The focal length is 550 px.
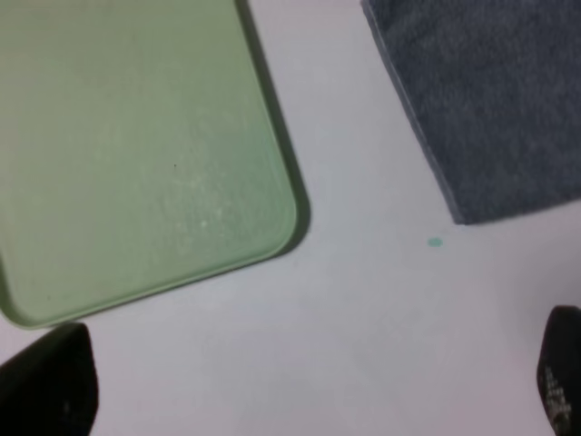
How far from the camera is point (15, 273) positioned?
0.461 meters

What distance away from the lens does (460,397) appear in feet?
1.207

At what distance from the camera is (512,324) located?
1.178 ft

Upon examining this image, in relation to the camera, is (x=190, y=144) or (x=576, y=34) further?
(x=190, y=144)

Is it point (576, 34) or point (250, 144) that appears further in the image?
point (250, 144)

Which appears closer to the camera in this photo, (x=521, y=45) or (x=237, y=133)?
(x=521, y=45)

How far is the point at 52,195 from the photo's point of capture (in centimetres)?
45.1

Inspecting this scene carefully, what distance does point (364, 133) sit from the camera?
38.4 cm

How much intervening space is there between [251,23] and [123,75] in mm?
109

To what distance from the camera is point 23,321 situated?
456mm

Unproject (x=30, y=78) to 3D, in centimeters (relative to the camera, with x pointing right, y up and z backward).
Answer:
(-21.2, 11.2, -45.7)

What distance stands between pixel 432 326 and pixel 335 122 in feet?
0.509

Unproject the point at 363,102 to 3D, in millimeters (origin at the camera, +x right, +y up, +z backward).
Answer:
(52, 79, -384)

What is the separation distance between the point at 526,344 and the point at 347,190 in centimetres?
15.3

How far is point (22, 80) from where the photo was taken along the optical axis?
459 millimetres

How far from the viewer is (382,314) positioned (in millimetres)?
381

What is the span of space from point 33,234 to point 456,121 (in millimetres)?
341

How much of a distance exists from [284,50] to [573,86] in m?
0.191

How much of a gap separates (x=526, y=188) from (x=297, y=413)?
22.0 cm

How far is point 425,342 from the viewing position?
1.226 ft

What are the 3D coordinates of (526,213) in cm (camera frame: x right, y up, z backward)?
(15.1, 0.2, -35.5)
